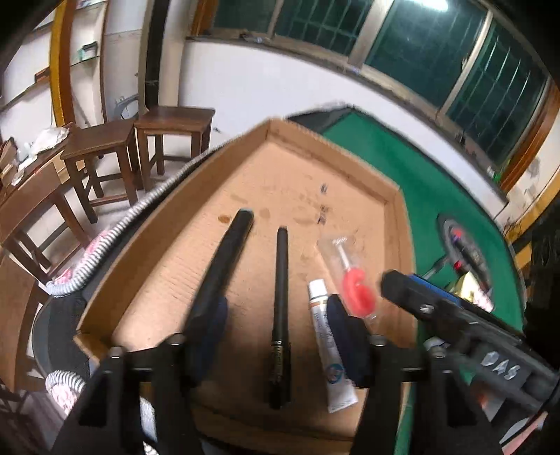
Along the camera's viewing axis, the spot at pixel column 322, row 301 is 6 in out.
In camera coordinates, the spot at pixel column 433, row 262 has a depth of 10 in.
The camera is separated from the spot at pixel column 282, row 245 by 7 in.
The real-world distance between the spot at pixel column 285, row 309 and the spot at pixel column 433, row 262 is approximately 10 in.
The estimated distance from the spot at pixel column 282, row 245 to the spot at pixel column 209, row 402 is 5 in.
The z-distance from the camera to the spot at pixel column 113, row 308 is 4 in.
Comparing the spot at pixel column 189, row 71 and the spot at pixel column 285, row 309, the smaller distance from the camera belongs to the spot at pixel column 285, row 309.
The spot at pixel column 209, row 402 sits 4 in from the camera.
